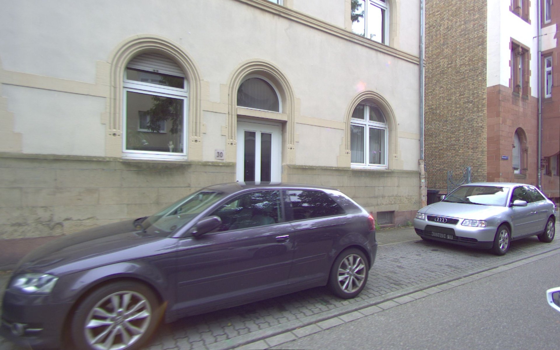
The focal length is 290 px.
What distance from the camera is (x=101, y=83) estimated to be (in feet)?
16.4

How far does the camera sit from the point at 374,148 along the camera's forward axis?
31.0 feet

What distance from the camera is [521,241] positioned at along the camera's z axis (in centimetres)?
680

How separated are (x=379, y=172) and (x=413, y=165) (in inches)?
70.5

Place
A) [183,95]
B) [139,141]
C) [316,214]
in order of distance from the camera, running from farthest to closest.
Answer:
1. [183,95]
2. [139,141]
3. [316,214]

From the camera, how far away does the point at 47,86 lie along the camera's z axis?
15.0 feet

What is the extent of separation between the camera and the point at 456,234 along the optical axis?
5.94m

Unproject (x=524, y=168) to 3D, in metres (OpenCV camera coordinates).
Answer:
(11.98, -0.40, 14.18)

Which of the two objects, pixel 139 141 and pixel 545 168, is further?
pixel 545 168

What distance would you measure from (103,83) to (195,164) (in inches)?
81.0

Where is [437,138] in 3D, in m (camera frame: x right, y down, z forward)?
(8.07, -1.90, 14.87)

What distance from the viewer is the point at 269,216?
483cm

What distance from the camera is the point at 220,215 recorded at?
174 inches

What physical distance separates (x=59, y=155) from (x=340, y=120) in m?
6.23

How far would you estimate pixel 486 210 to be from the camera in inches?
227

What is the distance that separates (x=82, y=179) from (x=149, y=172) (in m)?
1.03

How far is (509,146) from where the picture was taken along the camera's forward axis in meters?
14.0

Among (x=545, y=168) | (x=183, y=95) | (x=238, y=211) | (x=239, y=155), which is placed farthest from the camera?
(x=545, y=168)

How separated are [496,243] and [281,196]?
5137 millimetres

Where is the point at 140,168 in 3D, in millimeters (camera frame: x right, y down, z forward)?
(-2588, -157, 5244)

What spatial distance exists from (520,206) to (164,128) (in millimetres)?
8941

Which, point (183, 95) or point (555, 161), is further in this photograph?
point (555, 161)

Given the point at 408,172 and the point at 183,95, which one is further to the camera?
the point at 408,172
